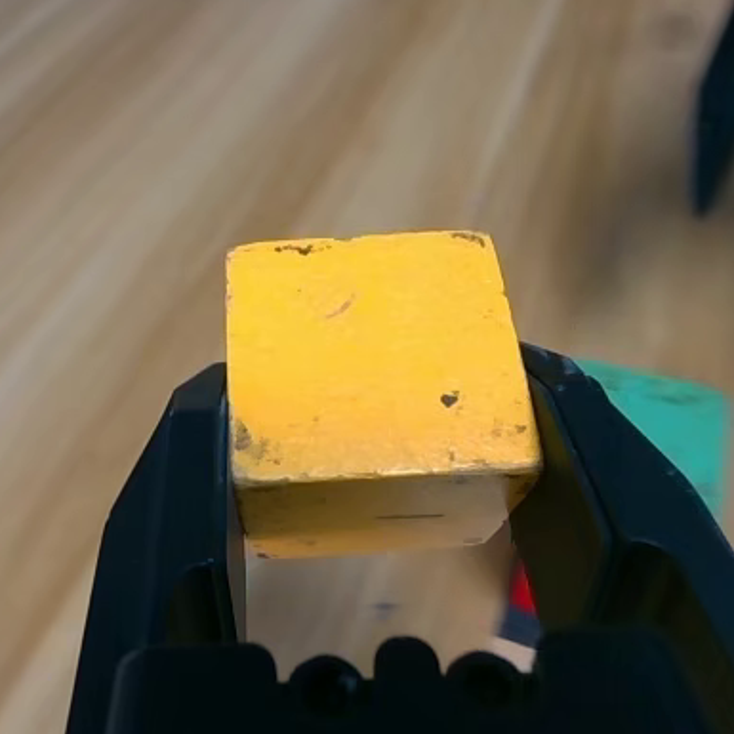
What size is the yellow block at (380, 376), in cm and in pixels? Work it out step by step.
Actual span ≈ 5.0 cm
Edges: (371, 237), (391, 547)
Span in the image = sqrt((391 - 371)^2 + (547 - 237)^2) = 311 px
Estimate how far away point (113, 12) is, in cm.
55.8
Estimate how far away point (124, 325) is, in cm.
34.4
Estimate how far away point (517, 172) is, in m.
0.377
